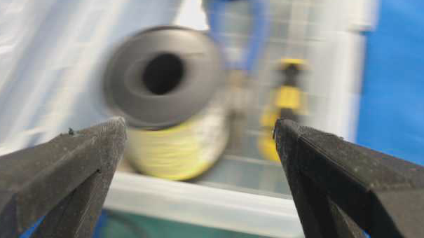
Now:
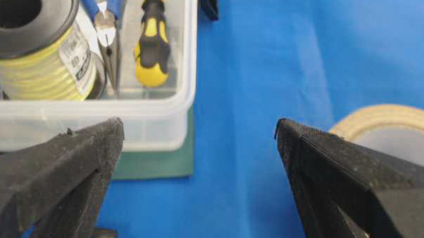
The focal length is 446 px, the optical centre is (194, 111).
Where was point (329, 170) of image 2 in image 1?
on the gripper
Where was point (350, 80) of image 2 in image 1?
out of view
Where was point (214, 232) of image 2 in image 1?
out of view
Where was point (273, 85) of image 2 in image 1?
hidden
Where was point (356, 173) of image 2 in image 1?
on the gripper
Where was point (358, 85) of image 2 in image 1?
out of view
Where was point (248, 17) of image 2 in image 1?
[394, 93]
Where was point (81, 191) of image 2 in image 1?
on the gripper
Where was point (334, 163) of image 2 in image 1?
on the gripper
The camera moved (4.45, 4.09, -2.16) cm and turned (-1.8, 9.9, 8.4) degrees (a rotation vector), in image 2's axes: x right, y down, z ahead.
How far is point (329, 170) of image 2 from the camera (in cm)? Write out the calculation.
Same point in image 1: it moves with the camera, so can't triangulate
Estimated depth: about 11.4 cm
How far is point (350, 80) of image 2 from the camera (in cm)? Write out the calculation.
Same point in image 1: out of view, so can't triangulate
Estimated depth: about 36.8 cm
